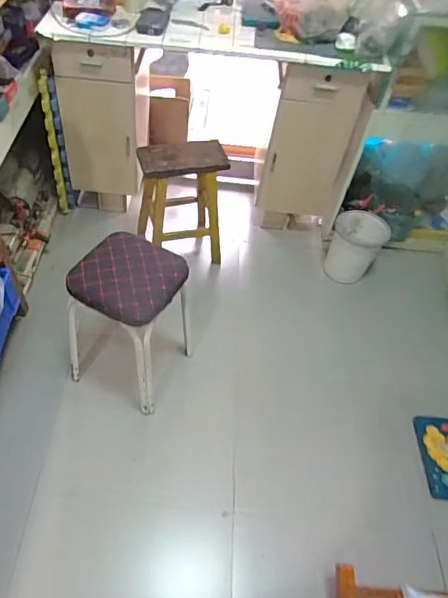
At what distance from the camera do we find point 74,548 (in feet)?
3.886

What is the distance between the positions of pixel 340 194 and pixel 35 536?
168.8 cm

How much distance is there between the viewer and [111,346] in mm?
1569

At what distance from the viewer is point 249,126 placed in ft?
8.501

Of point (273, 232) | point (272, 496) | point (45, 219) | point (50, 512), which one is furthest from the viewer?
point (273, 232)

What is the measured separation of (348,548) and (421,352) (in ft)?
2.874

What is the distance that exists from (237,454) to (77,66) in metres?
1.415

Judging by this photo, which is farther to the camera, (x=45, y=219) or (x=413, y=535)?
(x=45, y=219)

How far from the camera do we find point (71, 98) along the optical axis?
1698mm

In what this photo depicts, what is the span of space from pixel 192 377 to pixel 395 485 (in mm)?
733

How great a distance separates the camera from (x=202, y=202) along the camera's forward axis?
6.319 ft

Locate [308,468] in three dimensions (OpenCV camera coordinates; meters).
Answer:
(0.273, 0.554, 1.445)

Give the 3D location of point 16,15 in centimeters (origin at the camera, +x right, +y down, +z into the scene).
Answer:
(-77.8, -104.1, 173.1)

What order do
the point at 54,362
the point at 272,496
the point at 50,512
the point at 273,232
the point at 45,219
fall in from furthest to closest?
the point at 273,232 → the point at 45,219 → the point at 54,362 → the point at 272,496 → the point at 50,512

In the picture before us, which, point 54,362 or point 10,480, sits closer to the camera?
point 10,480

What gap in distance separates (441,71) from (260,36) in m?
0.654

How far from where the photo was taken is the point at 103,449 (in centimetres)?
138.7

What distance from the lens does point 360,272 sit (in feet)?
6.466

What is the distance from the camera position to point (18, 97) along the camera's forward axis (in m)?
1.511

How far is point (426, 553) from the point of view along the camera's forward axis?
1.288 metres

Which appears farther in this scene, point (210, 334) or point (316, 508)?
point (210, 334)

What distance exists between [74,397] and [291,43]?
1.421 meters

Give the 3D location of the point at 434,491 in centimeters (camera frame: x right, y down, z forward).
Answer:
(64.1, 59.6, 139.1)
